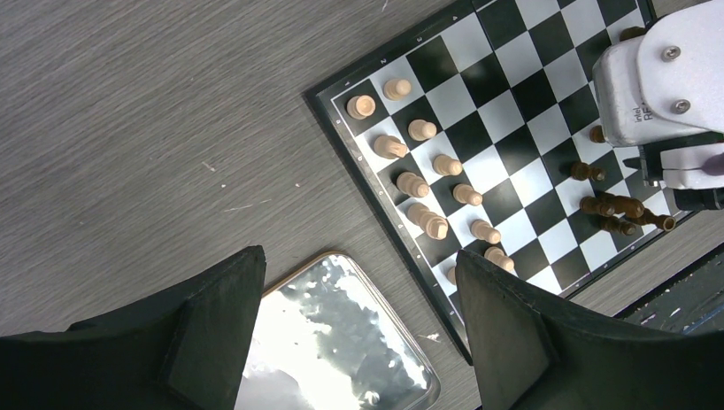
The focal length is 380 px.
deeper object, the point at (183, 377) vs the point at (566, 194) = point at (566, 194)
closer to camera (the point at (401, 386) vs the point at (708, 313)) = point at (401, 386)
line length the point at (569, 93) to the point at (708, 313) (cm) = 31.3
